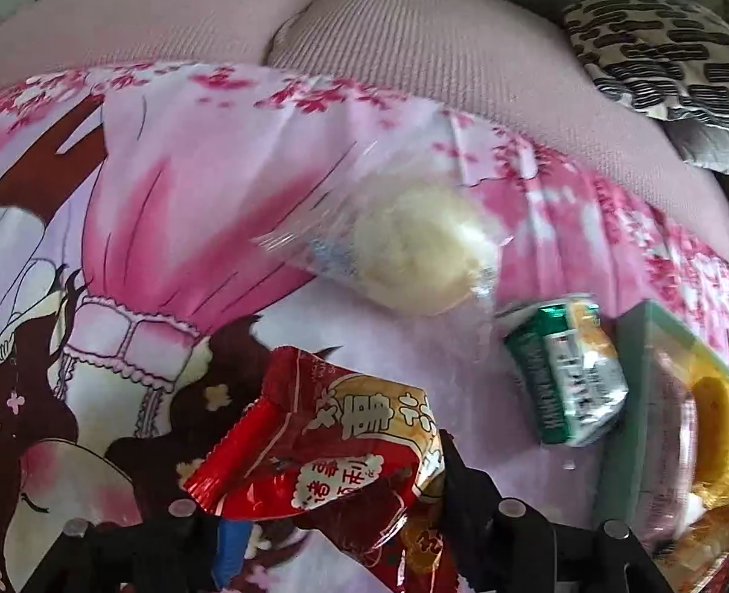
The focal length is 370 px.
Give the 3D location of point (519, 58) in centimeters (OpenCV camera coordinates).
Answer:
(17.5, -27.3, 32.8)

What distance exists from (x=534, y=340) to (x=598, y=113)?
0.345 m

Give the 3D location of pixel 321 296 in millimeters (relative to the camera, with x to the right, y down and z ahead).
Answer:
(-18, 0, 158)

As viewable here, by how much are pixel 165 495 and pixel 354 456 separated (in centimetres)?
8.4

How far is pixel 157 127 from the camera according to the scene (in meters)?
0.180

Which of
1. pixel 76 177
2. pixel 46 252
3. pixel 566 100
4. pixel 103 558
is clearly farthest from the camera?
pixel 566 100

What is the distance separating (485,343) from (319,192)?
0.110 m

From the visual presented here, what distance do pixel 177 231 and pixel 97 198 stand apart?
0.178 ft

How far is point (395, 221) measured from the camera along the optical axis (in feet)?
0.434

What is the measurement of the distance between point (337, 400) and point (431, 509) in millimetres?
39

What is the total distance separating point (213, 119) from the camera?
19.3cm

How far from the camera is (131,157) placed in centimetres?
16.5

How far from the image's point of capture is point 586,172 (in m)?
0.262

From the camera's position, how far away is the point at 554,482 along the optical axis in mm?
141

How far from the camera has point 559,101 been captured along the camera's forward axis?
307mm

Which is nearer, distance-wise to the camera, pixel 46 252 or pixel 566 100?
pixel 46 252

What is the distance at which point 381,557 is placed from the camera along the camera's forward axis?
80 millimetres

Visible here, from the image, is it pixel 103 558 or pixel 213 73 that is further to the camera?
pixel 213 73

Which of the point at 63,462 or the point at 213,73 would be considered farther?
the point at 213,73

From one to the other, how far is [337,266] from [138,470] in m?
0.111

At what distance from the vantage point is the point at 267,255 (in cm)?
16.1

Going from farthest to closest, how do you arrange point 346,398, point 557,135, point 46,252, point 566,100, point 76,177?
1. point 566,100
2. point 557,135
3. point 76,177
4. point 46,252
5. point 346,398

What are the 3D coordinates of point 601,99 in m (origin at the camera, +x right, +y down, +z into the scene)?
(0.285, -0.246, 0.333)
